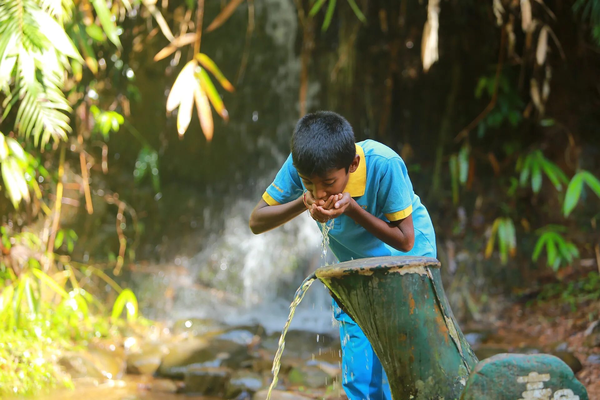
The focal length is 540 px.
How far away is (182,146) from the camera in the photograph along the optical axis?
21.8ft

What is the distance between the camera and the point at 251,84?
684 cm

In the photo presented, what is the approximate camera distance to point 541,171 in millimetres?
5348

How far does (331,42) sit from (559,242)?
133 inches

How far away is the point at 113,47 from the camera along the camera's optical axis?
536 cm

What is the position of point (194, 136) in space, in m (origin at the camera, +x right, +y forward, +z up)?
(-1.31, 6.68, 0.79)

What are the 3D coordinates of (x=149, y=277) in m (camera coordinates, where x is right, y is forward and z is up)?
(-1.69, 6.04, -0.87)

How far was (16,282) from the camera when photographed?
170 inches

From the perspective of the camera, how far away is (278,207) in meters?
2.12

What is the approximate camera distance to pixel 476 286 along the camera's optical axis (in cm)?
576

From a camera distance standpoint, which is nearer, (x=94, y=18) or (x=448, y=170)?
(x=94, y=18)

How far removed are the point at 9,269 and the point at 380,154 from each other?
3.61 m

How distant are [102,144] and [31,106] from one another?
8.49 ft

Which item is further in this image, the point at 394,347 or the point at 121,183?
the point at 121,183

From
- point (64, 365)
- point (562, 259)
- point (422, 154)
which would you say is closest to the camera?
point (64, 365)

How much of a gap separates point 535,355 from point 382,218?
786 mm

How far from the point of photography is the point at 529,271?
5723mm

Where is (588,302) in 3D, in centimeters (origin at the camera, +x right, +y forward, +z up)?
(261, 488, -92)

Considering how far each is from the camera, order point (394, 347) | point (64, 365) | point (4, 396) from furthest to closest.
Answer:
point (64, 365), point (4, 396), point (394, 347)

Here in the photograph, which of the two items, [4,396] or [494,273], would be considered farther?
[494,273]

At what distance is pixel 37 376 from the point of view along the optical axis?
368 cm

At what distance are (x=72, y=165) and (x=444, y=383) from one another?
4906 mm

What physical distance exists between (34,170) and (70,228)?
1.23 metres
